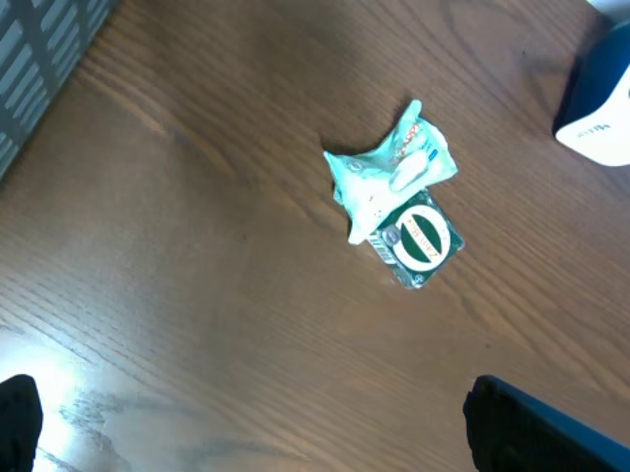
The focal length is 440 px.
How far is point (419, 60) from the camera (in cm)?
40.3
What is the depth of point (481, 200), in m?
0.419
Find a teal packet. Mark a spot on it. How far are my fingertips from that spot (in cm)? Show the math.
Where the fingertips would meet: at (245, 402), depth ≈ 9.5 cm
Teal packet: at (417, 240), depth ≈ 37.6 cm
Ahead = object depth − fingertip depth = 37.6 − 9.5 = 28.1 cm
Right of the fingertips ≈ 14.3 cm
Down from the fingertips ≈ -3.9 cm
Distance = √(ahead² + right² + down²) = √(28.1² + 14.3² + (-3.9)²) = 31.8 cm
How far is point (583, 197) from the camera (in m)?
0.449
